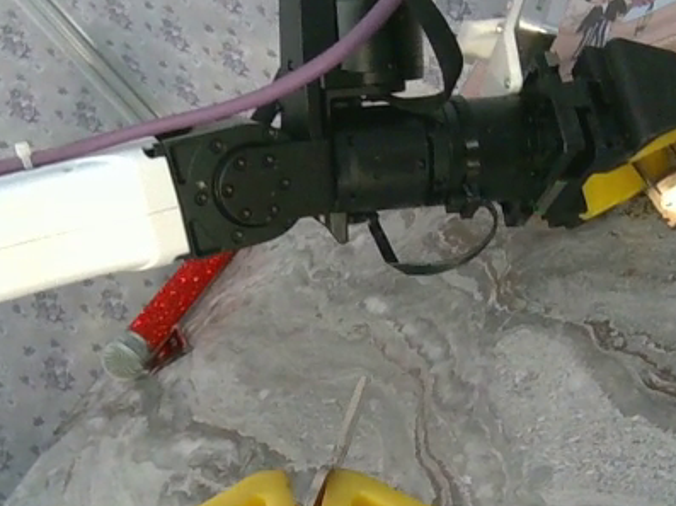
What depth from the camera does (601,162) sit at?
326 millimetres

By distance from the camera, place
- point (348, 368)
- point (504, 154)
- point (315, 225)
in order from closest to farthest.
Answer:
1. point (504, 154)
2. point (348, 368)
3. point (315, 225)

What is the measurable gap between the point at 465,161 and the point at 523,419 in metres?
0.137

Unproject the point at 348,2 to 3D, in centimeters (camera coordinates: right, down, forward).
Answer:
(0.4, -11.5, 30.6)

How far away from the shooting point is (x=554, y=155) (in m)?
0.326

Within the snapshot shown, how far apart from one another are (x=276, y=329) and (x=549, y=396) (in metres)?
0.295

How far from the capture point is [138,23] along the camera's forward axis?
0.844m

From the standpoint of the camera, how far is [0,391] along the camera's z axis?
0.769 m

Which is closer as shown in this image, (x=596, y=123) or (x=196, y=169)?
(x=196, y=169)

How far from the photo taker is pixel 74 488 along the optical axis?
2.042 feet

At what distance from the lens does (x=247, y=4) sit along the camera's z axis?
0.745 m

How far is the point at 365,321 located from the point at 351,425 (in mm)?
101

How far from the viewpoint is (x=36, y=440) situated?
787mm

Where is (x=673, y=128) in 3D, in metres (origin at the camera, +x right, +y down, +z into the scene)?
(0.156, -0.058, 0.318)

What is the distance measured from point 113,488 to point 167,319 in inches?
8.00

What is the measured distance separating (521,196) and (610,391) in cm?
10.5

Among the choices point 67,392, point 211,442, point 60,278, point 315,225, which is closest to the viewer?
point 60,278

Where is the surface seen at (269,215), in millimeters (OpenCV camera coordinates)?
(-32, -17, 305)

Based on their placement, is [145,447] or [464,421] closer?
[464,421]

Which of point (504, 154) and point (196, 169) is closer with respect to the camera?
point (196, 169)

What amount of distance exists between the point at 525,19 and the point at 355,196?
0.145m

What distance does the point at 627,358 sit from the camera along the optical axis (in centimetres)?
33.5

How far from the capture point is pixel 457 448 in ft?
1.185
